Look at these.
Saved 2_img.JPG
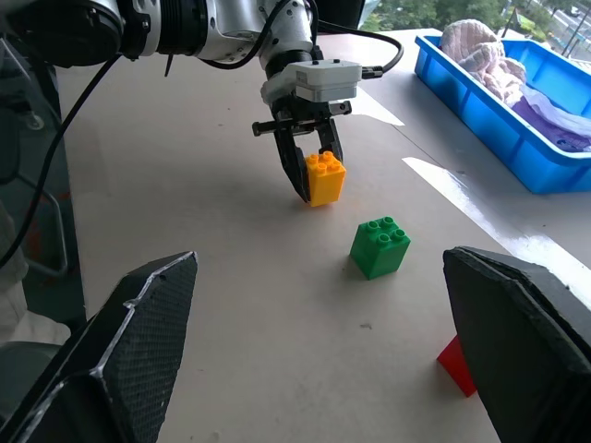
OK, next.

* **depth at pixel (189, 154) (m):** 0.386
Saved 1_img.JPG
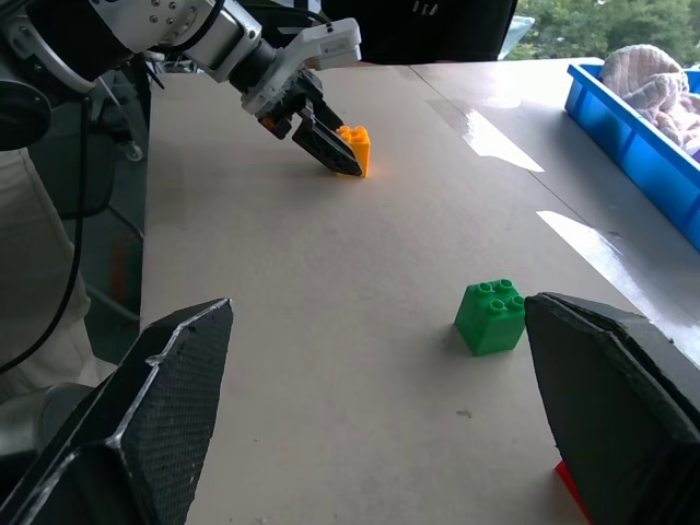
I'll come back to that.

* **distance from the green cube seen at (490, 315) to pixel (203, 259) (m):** 0.210
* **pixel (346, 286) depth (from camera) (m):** 0.319
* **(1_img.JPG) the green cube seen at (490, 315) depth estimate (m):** 0.259
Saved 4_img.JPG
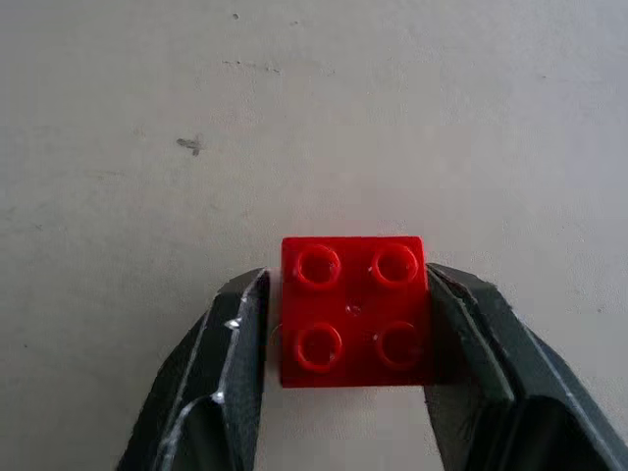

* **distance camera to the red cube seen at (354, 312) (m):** 0.084
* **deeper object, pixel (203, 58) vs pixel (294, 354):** pixel (203, 58)
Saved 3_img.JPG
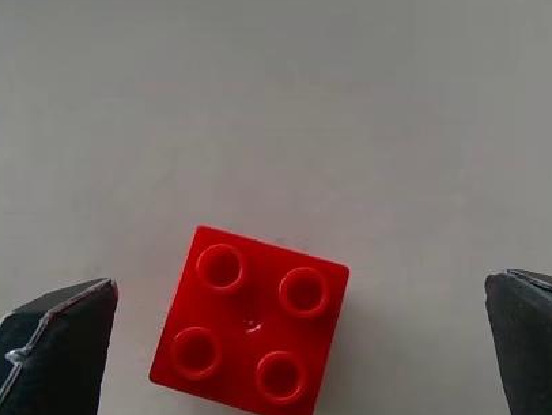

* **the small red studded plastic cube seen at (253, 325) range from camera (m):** 0.102
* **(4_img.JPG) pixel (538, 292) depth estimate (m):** 0.122
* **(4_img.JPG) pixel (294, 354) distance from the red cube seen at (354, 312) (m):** 0.016
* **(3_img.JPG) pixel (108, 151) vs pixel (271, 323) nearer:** pixel (271, 323)
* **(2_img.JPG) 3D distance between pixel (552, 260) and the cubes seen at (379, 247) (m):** 0.197
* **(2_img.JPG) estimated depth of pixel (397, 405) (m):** 0.229
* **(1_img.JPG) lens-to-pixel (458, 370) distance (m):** 0.272
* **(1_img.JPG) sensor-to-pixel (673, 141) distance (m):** 0.455
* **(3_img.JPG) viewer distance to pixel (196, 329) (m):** 0.101
